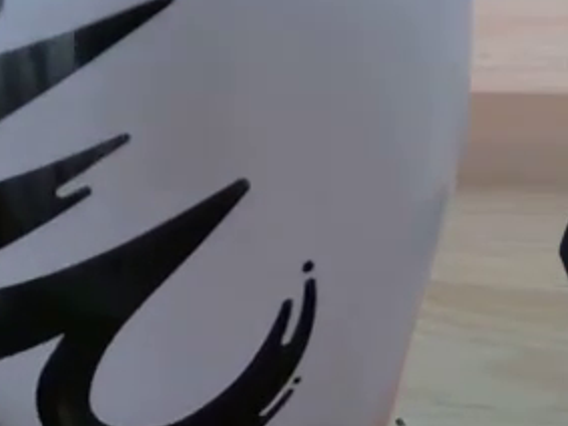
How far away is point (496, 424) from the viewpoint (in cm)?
21.6

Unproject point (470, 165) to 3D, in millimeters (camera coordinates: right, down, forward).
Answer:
(103, -26, 370)

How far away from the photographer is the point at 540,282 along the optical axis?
28.0 cm

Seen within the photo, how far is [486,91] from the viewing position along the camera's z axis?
0.46m

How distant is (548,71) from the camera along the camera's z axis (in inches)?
17.50

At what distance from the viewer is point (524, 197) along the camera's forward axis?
338 millimetres

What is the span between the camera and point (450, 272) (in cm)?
28.8

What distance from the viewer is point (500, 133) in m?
0.40

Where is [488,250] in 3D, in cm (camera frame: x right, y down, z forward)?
(9.3, 1.7, 30.1)

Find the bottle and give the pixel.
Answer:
[167, 163]

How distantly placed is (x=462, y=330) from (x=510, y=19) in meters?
0.25

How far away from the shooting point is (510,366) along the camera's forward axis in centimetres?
23.8
